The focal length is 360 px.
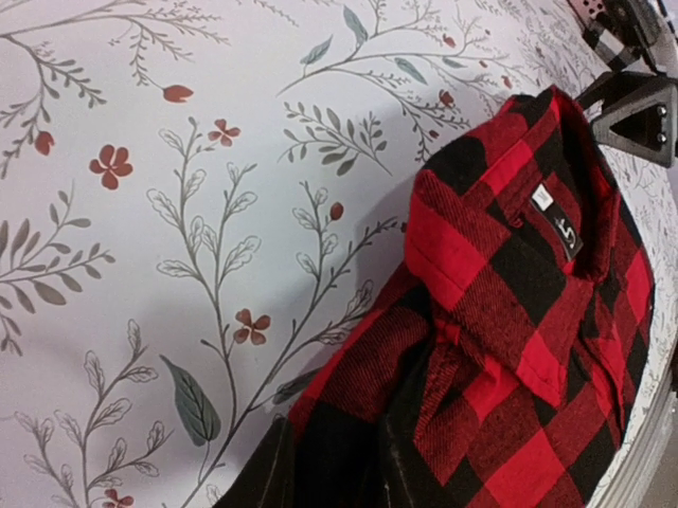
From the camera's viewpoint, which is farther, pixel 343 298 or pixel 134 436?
pixel 343 298

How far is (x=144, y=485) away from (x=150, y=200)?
104mm

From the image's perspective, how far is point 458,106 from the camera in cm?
19.3

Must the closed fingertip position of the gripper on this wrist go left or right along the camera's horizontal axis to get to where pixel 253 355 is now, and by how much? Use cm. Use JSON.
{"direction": "left", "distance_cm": 3.0}

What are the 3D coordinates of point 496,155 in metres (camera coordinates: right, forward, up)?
(0.065, 0.134, 0.038)

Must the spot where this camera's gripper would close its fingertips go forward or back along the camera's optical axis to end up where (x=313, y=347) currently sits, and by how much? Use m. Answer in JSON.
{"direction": "forward", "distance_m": 0.041}

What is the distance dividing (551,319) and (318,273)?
9.3 centimetres

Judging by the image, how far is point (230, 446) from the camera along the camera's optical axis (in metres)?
0.12

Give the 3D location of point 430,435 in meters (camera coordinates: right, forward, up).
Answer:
(0.029, 0.098, -0.057)

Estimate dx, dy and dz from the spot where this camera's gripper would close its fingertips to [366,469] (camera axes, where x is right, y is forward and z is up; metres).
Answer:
(0.008, -0.007, -0.009)

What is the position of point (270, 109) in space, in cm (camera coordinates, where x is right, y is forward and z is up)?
(-2.7, 14.3, 5.9)

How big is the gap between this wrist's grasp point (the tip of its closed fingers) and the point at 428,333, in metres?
0.04

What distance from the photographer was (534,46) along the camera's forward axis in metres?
0.26

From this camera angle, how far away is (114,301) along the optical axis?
107mm

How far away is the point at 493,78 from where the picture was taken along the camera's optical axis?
0.709ft

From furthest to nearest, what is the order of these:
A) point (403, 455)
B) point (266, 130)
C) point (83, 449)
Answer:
point (266, 130) > point (83, 449) > point (403, 455)

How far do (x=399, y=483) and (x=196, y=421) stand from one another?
0.08m

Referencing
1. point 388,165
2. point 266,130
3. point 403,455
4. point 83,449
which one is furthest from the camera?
point 388,165

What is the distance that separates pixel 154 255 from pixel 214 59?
0.09m

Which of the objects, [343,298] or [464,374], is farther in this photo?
[343,298]

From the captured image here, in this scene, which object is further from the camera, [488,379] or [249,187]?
[249,187]

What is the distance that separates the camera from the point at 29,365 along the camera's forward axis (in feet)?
0.29

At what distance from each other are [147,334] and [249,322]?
37 mm

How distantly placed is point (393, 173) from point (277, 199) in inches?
2.28

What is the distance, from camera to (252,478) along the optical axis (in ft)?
0.20

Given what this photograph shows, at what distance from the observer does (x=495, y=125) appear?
138mm

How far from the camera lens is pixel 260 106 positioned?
0.14 meters
